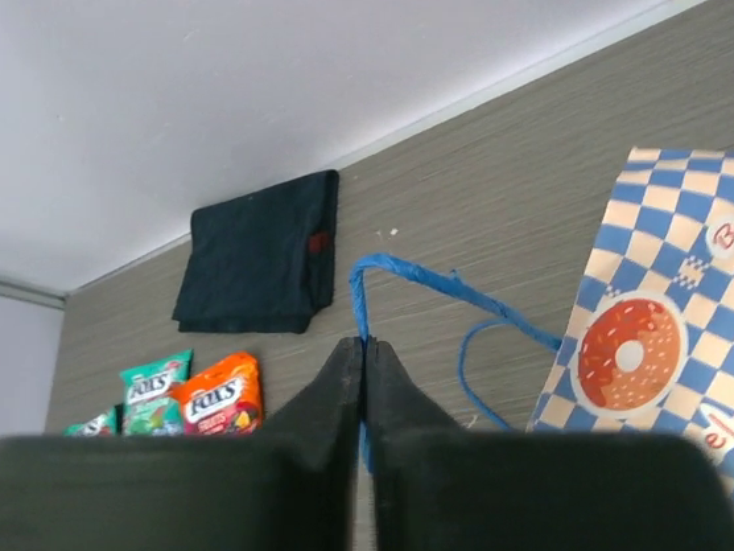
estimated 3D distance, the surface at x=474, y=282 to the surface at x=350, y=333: 14.4 cm
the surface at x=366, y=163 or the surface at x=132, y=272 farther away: the surface at x=132, y=272
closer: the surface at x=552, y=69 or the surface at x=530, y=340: the surface at x=530, y=340
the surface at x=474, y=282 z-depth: 47.2 cm
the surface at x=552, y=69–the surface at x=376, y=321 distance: 29.5 cm
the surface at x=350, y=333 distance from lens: 53.9 cm
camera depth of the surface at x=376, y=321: 52.3 cm
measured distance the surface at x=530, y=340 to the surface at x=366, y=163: 28.6 cm
